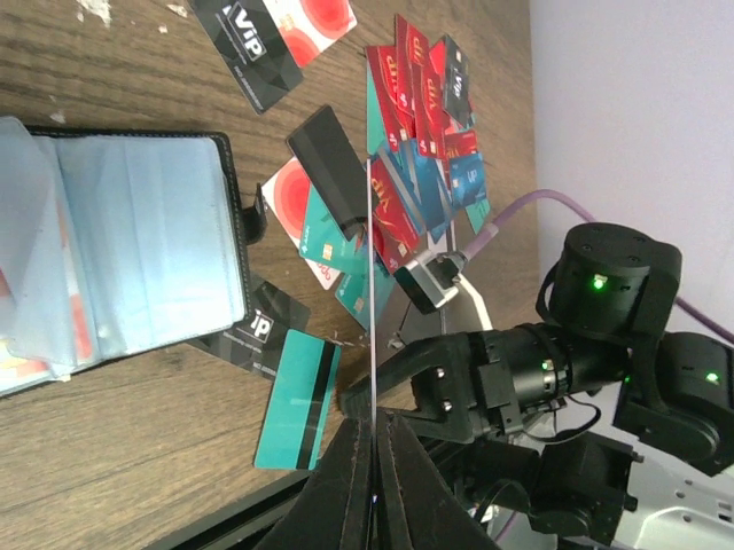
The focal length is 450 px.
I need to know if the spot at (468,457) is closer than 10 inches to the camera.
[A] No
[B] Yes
A
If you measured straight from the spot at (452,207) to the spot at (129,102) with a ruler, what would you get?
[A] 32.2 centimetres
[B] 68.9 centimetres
A
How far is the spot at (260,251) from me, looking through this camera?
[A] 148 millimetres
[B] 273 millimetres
B
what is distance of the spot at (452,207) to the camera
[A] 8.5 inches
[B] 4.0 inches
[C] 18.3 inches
C
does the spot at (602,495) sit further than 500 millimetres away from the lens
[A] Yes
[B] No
B
